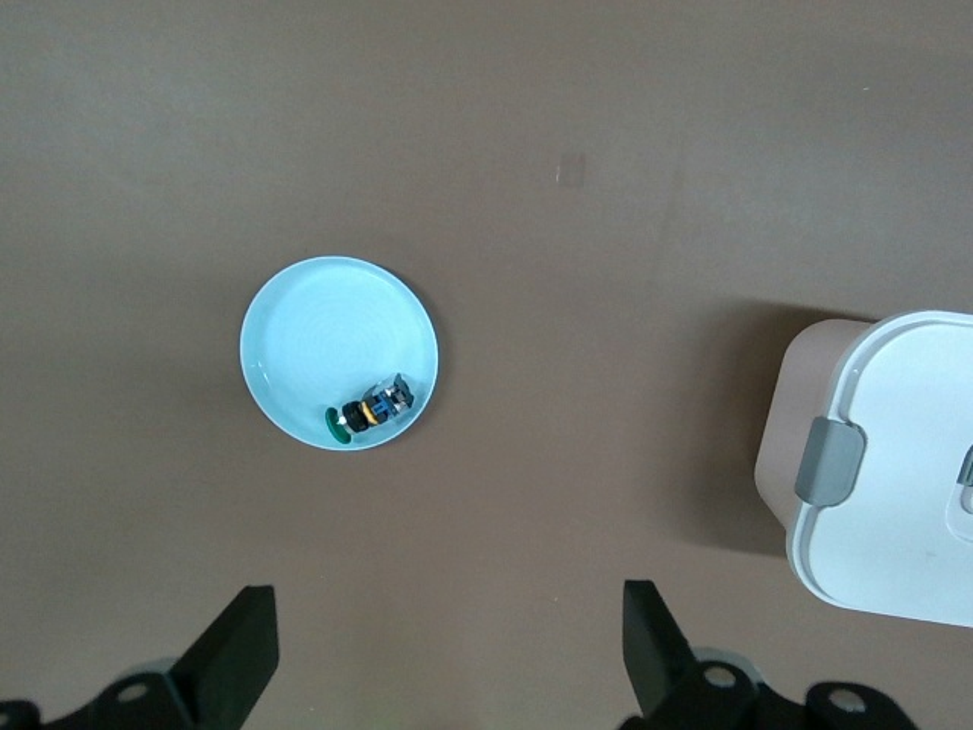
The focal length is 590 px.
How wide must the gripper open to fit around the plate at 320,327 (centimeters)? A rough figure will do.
19 centimeters.
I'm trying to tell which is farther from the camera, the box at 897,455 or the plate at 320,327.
The plate.
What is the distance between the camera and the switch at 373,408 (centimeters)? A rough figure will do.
55 centimeters.
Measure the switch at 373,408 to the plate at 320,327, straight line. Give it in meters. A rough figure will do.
0.09 meters.
